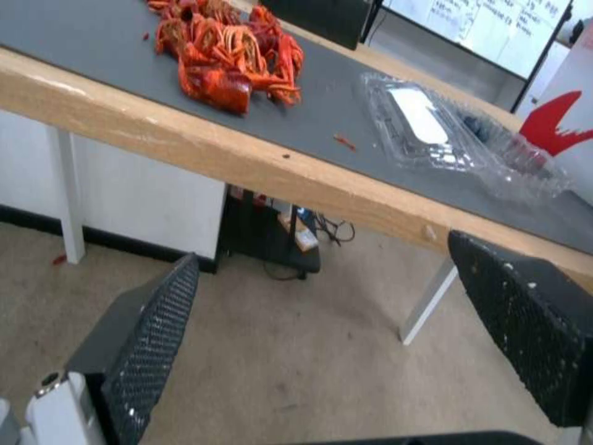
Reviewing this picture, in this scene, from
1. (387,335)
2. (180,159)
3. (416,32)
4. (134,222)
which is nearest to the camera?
(180,159)

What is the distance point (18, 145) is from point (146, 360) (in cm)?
113.1

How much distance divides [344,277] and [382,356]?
0.313m

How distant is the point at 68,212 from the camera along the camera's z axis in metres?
0.910

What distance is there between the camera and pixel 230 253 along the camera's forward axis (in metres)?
1.242

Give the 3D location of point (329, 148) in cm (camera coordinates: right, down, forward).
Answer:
(2.9, -5.0, 25.8)

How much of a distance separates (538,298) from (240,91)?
0.672 feet

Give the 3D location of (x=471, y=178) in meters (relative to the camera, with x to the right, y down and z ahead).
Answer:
(0.195, -0.039, 0.333)

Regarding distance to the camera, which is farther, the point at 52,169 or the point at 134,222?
the point at 134,222

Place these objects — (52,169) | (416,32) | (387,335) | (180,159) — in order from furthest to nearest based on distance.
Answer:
1. (416,32)
2. (387,335)
3. (52,169)
4. (180,159)

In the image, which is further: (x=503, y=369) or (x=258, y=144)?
(x=503, y=369)

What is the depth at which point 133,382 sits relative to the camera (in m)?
0.076

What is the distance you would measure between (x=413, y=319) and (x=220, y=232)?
80.1cm

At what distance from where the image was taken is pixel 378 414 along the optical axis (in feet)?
3.298

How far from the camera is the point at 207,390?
2.845ft

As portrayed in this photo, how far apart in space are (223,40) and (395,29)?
2.774 m

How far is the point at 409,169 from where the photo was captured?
287mm

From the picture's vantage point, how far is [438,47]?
2.720 m

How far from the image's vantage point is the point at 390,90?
347 mm

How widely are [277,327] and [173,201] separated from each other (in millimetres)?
485

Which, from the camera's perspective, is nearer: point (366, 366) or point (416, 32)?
point (366, 366)

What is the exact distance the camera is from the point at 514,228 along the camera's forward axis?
0.283m

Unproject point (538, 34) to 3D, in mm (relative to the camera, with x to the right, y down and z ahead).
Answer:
(2027, -1194, 2495)
